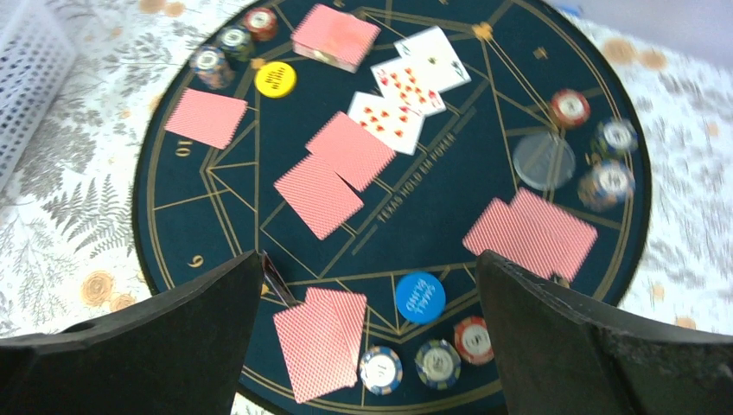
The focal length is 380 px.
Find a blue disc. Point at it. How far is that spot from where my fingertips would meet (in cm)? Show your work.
Where the fingertips would meet: pixel (368, 257), depth ≈ 14.9 cm
Blue disc: pixel (418, 293), depth ≈ 37.8 cm
Ahead = object depth - fingertip depth = 37.8 - 14.9 = 22.9 cm
Right of the fingertips ≈ 5.0 cm
Down from the fingertips ≈ 6.4 cm
Straight-line distance = sqrt(ahead^2 + right^2 + down^2) = sqrt(22.9^2 + 5.0^2 + 6.4^2) = 24.3 cm
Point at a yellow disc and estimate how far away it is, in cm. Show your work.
Position in the image: (276, 77)
Edge pixels: (255, 79), (296, 79)
Size in the image = 296 - 255 = 41 px
Real size ≈ 5.3 cm
Depth = focal length * real size / size in the image = 380 * 5.3 / 41 = 49.1 cm
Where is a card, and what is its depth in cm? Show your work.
Position in the image: (400, 78)
Edge pixels: (390, 100), (425, 76)
Size in the image = sqrt((425 - 390)^2 + (100 - 76)^2) = 42 px
Real size ≈ 5.4 cm
Depth = focal length * real size / size in the image = 380 * 5.4 / 42 = 48.9 cm
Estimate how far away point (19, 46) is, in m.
0.462
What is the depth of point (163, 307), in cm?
8.8
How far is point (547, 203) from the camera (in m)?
0.400
